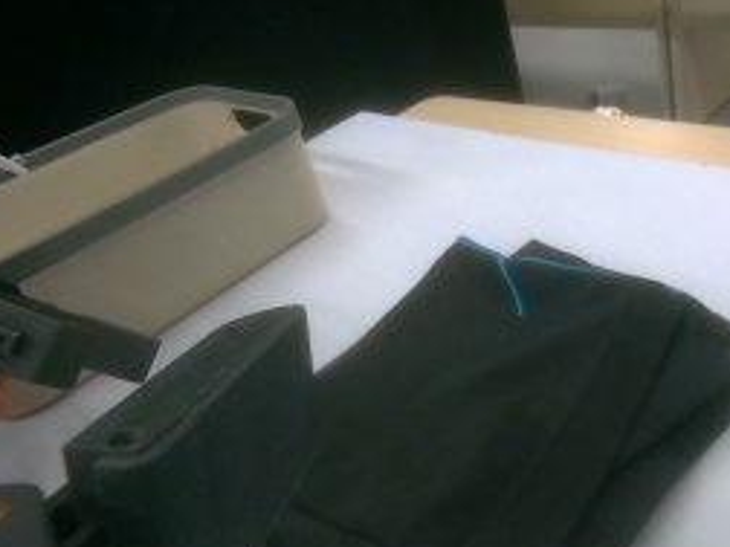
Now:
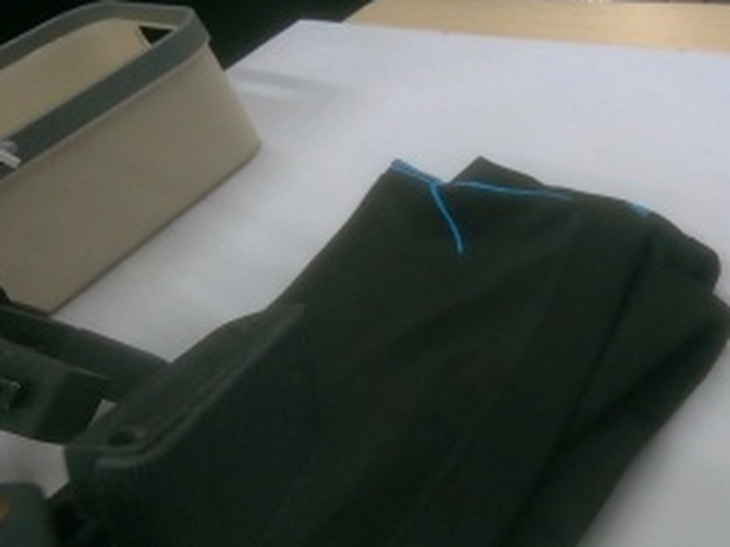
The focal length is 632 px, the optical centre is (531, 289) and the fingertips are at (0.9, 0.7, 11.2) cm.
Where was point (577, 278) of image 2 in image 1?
[626, 338]
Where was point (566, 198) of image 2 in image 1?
[613, 276]
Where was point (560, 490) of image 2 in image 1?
[613, 505]
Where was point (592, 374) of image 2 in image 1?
[638, 415]
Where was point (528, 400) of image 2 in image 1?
[586, 433]
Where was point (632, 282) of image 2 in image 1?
[671, 345]
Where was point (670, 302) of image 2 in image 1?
[701, 363]
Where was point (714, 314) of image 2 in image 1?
out of view
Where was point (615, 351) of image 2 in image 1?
[657, 398]
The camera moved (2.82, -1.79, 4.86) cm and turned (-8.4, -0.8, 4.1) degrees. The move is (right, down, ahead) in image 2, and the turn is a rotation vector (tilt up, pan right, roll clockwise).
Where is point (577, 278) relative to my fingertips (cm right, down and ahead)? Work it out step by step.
In image 1: (626, 338)
Lens distortion: small
Corrected for the turn = (626, 338) rotated by (8.4, 0.8, -4.1) degrees = (635, 238)
Disparity in x = 635 - 577 = 58 px
Pixels from centre = 635 - 531 = 104 px
Depth = (focal length · move right - pixels from centre · move ahead) / disparity = (632 · 2.82 - 104 · 4.86) / 58 = (1782.24 - 505.44) / 58 = 1276.8 / 58 = 22.0 cm
Right of the camera = (x - centre x) · depth / focal length = (577 - 531) · 22.0 / 632 = 1.6 cm
Down from the camera = (y - centre y) · depth / focal length = (278 - 289) · 22.0 / 632 = -0.4 cm
Offset = (right, down, depth) - fingertips = (1.6, -0.4, 22.0) - (0.9, 0.7, 11.2) = (0.7, -1.1, 10.8) cm
Between the fingers? no
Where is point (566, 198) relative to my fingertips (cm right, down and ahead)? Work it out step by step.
In image 1: (613, 276)
Lens distortion: small
Corrected for the turn = (613, 276) rotated by (8.4, 0.8, -4.1) degrees = (619, 176)
Disparity in x = 619 - 566 = 53 px
Pixels from centre = 619 - 531 = 88 px
Depth = (focal length · move right - pixels from centre · move ahead) / disparity = (632 · 2.82 - 88 · 4.86) / 53 = (1782.24 - 427.68) / 53 = 1354.56 / 53 = 25.6 cm
Right of the camera = (x - centre x) · depth / focal length = (566 - 531) · 25.6 / 632 = 1.4 cm
Down from the camera = (y - centre y) · depth / focal length = (198 - 289) · 25.6 / 632 = -3.7 cm
Offset = (right, down, depth) - fingertips = (1.4, -3.7, 25.6) - (0.9, 0.7, 11.2) = (0.5, -4.4, 14.4) cm
Between the fingers? no
